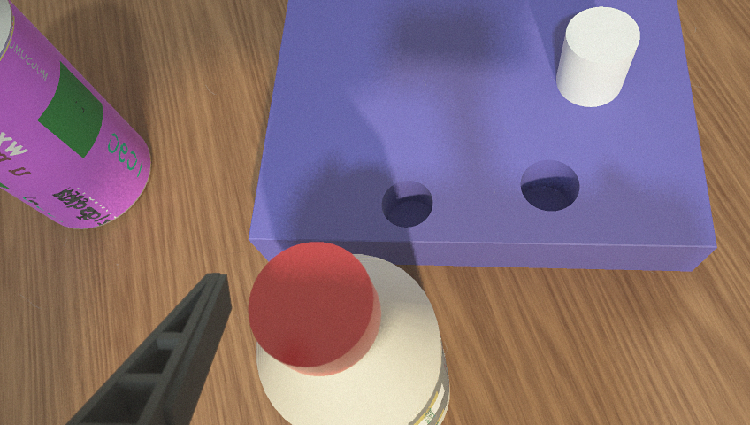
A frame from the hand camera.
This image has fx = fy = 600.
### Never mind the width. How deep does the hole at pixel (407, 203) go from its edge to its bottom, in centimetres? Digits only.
2.2

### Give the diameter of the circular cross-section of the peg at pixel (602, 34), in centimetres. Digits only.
3.0

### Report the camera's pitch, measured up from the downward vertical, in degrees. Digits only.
25

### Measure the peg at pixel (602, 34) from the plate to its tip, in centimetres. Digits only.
3.3

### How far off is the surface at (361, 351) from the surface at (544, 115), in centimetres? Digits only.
18.1

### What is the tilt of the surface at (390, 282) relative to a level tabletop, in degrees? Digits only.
63

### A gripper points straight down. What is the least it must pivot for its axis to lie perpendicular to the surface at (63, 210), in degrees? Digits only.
90

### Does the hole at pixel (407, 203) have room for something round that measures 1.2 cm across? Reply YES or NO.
YES

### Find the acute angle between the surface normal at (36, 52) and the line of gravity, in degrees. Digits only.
90

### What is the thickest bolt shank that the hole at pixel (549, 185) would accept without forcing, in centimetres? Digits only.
2.6

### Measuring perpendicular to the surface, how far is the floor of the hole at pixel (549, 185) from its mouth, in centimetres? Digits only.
2.7

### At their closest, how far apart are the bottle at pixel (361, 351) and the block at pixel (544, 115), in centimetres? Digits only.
3.1

